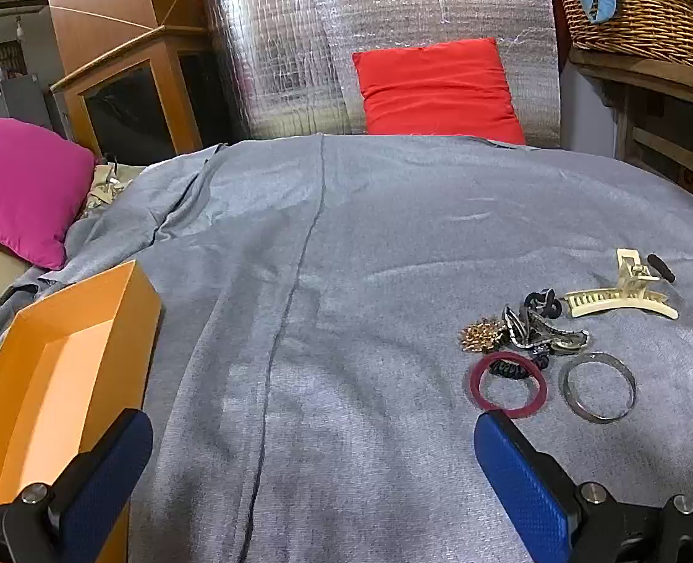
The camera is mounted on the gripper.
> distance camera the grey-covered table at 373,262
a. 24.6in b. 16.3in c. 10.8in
b. 16.3in
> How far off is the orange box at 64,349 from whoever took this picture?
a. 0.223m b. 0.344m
b. 0.344m
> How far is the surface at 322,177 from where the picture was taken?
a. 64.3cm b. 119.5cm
a. 64.3cm
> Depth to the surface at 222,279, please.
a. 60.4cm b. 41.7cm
b. 41.7cm
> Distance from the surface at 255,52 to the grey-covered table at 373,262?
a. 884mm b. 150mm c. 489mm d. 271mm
a. 884mm
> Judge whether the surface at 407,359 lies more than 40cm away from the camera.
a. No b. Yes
a. No
